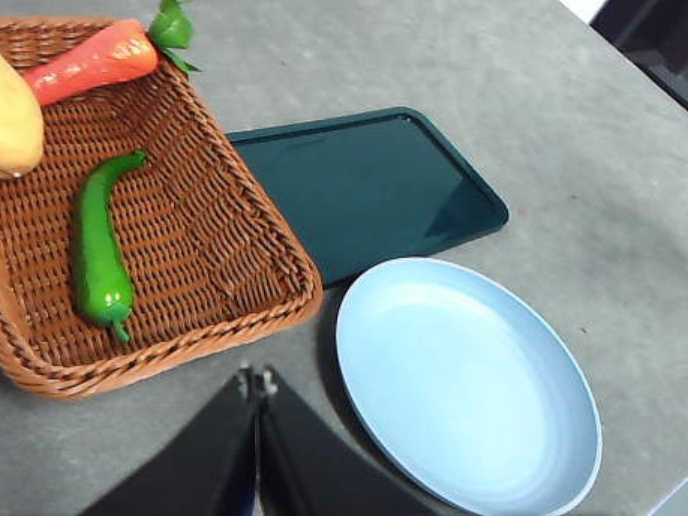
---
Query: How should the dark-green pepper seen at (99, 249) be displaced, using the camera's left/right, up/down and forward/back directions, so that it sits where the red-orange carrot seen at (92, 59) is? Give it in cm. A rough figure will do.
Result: 2 cm to the left; 14 cm up; 8 cm forward
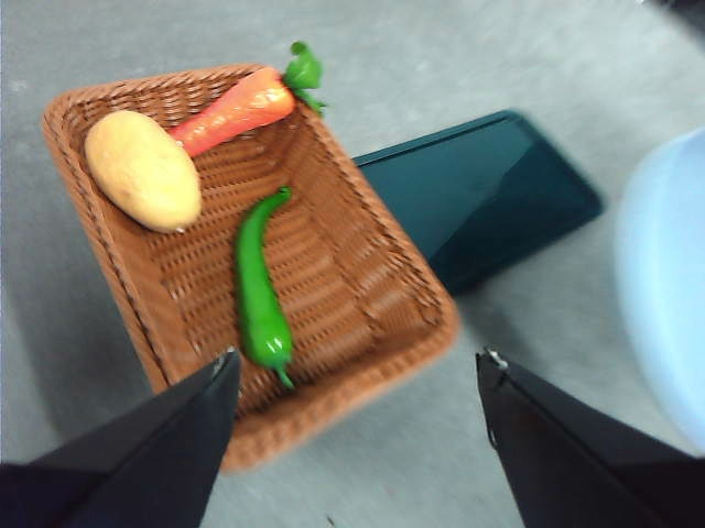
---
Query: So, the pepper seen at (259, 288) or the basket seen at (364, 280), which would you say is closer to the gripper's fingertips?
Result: the pepper
